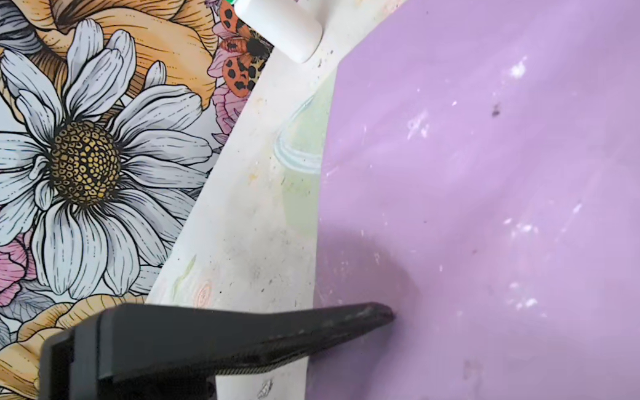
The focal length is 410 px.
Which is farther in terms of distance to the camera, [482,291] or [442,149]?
[442,149]

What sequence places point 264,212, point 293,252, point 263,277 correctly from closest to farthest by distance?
point 293,252 → point 263,277 → point 264,212

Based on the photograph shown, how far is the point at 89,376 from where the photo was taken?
0.127 metres

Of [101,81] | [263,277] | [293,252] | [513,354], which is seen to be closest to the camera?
[513,354]

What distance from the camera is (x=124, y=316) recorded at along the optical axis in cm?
13.0

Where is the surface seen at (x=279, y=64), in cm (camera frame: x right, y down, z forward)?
(-4.7, -16.4, 58.1)

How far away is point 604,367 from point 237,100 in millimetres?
665

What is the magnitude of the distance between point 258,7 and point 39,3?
0.936 feet

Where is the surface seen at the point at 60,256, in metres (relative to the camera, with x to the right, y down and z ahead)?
(-0.340, 0.076, 0.631)

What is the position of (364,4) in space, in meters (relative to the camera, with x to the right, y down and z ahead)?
(0.050, -0.188, 0.443)

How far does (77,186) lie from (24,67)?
0.141m

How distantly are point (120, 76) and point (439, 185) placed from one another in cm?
59.0

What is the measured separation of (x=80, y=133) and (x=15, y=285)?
203 millimetres

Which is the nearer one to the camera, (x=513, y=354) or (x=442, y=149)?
(x=513, y=354)

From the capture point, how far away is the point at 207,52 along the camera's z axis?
0.661m

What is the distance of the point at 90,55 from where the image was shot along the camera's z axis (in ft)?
1.992

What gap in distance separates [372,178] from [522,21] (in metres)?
0.073

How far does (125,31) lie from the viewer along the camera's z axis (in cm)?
61.6

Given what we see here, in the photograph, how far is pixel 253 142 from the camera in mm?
538

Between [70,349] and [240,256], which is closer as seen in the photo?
[70,349]

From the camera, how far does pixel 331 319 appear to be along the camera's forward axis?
123 millimetres

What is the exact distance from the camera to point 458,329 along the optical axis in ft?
0.320

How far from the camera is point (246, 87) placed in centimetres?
69.1
